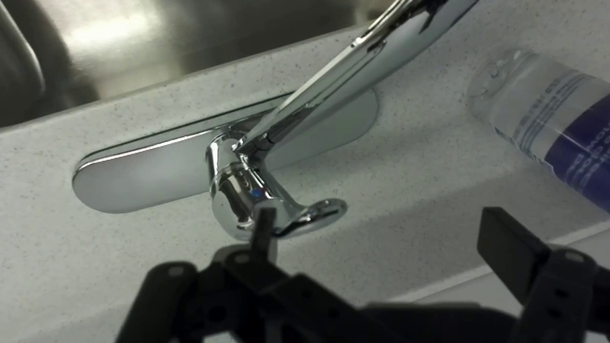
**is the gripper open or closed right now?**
The gripper is open, with a wide gap between its fingers.

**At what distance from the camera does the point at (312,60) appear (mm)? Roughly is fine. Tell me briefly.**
It's 294 mm away.

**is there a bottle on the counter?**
Yes, a clear one.

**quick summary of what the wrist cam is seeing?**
A chrome faucet on a pale speckled counter beside a metal sink, with a clear bottle with a blue label at the right and black gripper fingers at the bottom.

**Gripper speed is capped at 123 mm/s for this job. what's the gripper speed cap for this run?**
The gripper speed cap is 123 mm/s.

